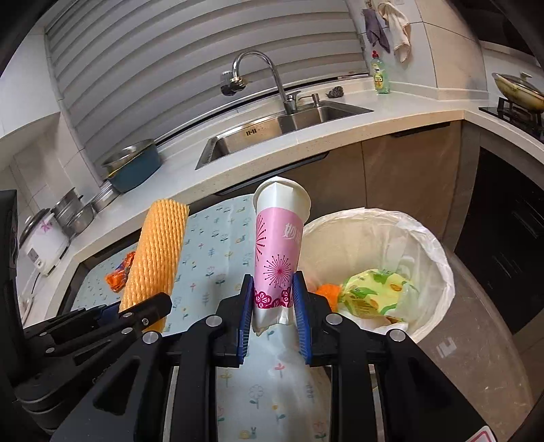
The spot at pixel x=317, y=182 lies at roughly 21.3 in from the camera.
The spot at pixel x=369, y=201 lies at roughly 24.1 in from the camera.
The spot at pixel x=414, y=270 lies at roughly 11.6 in from the camera.
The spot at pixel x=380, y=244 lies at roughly 14.0 in from the camera.
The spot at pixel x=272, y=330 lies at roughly 8.6 in from the camera.
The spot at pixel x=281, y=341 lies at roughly 8.1 in from the camera.
